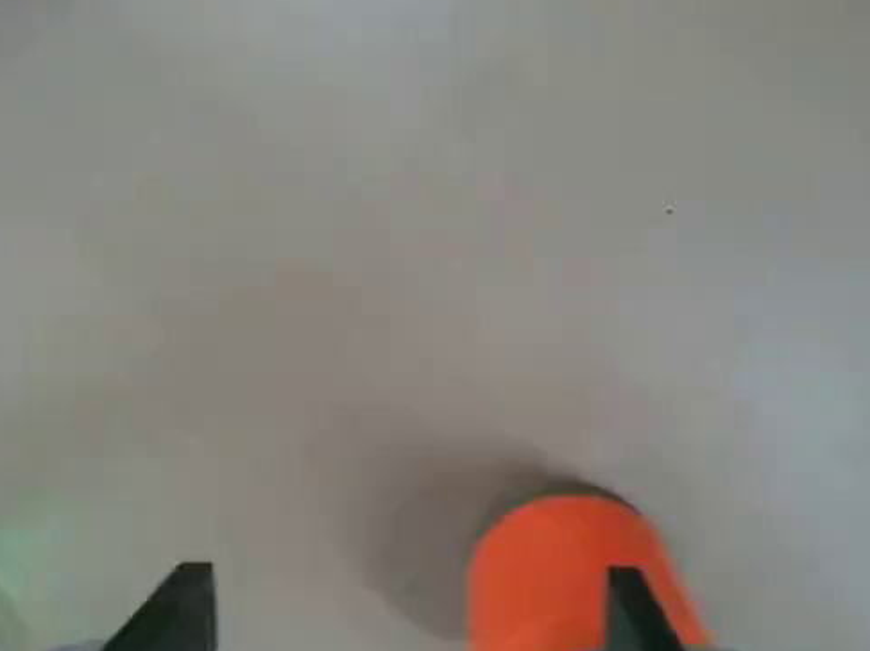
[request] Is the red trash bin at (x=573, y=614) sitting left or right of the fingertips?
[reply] For the red trash bin at (x=573, y=614), it's right.
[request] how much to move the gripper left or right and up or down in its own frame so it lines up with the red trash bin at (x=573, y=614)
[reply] Shift 8.2 cm to the right and 15.2 cm down.
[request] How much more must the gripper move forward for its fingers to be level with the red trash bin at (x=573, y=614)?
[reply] I'd say 27.1 cm.
